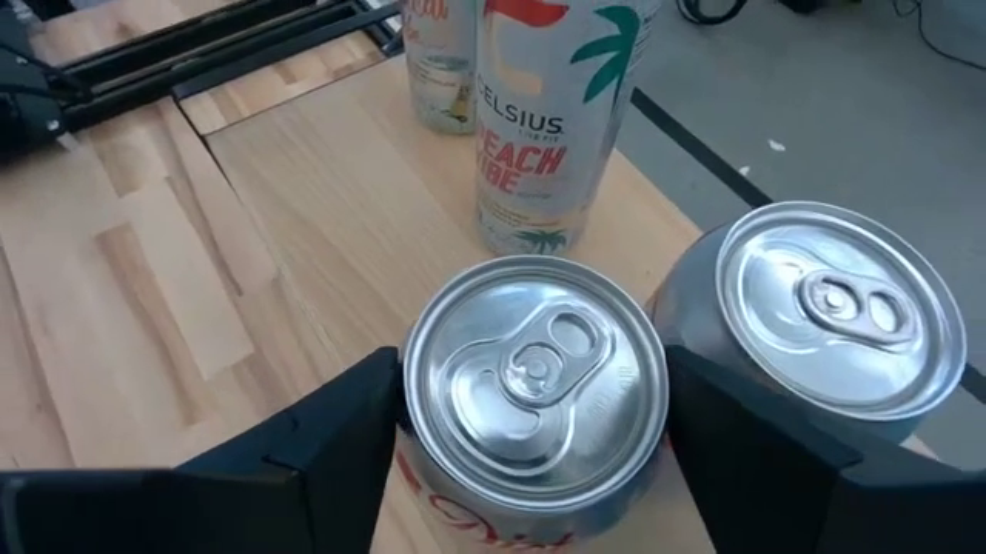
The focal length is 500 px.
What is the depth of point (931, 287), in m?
0.11
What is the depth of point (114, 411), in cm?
35.9
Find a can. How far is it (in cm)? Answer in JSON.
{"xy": [532, 428], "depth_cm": 9.3}
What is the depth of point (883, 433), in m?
0.10
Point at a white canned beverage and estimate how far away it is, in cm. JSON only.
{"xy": [560, 51], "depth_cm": 14.3}
